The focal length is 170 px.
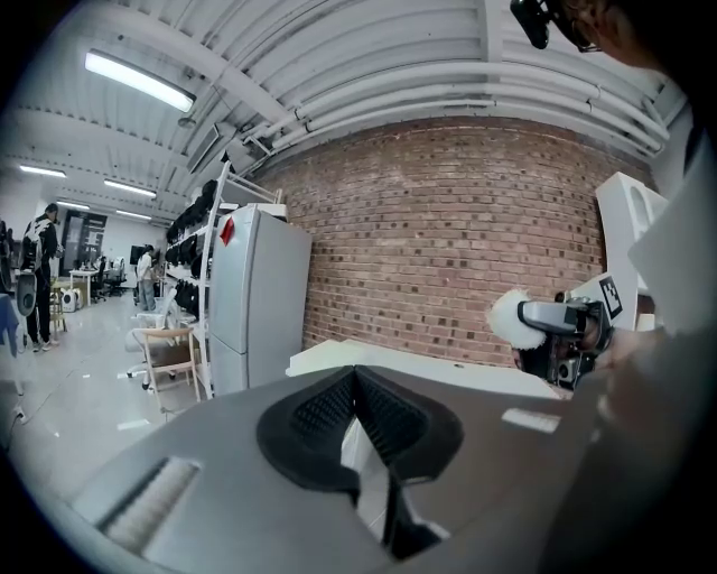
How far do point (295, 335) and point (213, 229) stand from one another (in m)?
1.059

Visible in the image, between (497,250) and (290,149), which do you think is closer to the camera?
(497,250)

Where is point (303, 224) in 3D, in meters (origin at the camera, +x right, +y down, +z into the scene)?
(-0.479, -0.553, 1.476)

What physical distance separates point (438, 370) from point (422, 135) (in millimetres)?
1694

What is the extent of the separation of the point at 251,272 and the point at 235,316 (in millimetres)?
266

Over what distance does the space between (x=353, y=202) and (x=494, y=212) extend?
1.010 m

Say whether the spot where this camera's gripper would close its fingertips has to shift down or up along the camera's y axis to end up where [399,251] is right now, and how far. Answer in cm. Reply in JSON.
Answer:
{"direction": "up", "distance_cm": 27.4}

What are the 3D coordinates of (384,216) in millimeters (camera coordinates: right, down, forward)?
(213, -485, 1150)

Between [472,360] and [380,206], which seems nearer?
[472,360]

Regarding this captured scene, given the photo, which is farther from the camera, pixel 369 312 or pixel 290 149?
pixel 290 149

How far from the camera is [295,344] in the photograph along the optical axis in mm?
1246

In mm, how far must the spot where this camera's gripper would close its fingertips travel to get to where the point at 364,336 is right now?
1103

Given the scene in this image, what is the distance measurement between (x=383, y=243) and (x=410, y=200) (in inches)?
14.44

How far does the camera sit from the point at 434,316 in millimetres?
979

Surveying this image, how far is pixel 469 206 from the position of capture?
0.911m

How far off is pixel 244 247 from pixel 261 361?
71.2 centimetres

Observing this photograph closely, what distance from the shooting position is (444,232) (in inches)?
38.50

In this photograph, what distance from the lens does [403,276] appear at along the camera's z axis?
1.074m

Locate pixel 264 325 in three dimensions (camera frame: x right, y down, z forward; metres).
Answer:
(-0.562, 0.257, 0.970)

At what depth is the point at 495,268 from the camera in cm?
83.9

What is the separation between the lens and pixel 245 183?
1213 mm

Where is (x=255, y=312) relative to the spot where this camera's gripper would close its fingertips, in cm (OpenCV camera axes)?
(-59.0, 10.9, 79.6)

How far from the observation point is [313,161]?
150.3 centimetres

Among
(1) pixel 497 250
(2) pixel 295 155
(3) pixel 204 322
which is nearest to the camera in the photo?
(1) pixel 497 250

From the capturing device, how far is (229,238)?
0.903 metres

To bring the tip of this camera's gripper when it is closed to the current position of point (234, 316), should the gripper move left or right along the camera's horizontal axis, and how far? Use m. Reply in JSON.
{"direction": "left", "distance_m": 0.695}

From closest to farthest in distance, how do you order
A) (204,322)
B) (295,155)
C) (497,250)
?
(497,250) < (204,322) < (295,155)
